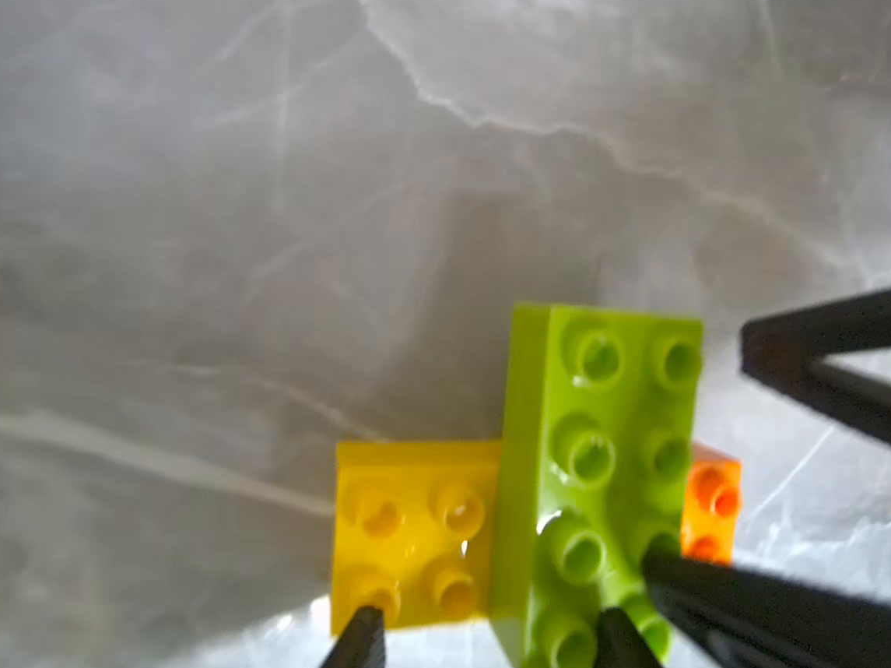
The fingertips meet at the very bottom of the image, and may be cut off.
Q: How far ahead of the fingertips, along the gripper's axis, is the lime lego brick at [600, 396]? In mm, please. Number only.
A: 16
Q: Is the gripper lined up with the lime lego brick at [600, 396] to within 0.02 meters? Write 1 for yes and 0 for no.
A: 0
